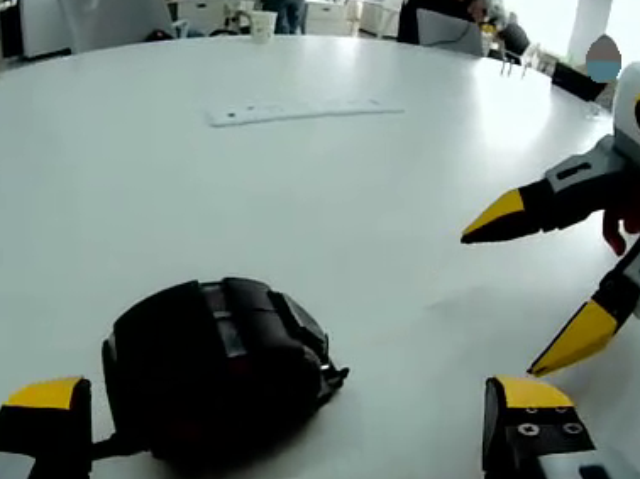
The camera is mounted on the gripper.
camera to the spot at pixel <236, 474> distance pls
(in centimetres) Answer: 15 cm
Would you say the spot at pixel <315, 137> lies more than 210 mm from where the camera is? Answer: yes
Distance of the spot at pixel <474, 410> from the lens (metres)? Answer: 0.19 m
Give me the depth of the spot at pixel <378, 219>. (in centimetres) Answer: 32 cm
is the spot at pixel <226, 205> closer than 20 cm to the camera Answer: no
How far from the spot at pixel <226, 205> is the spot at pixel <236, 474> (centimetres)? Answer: 22 cm
